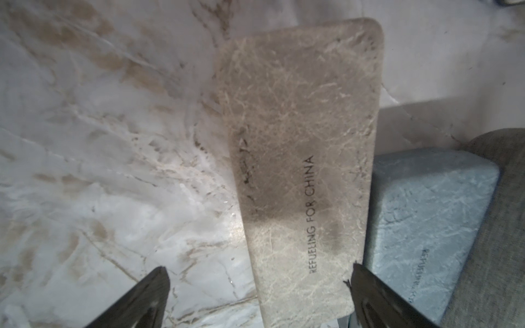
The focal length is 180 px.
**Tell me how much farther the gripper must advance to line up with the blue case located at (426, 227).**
1.2 cm

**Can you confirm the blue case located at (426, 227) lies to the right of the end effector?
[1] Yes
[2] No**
1

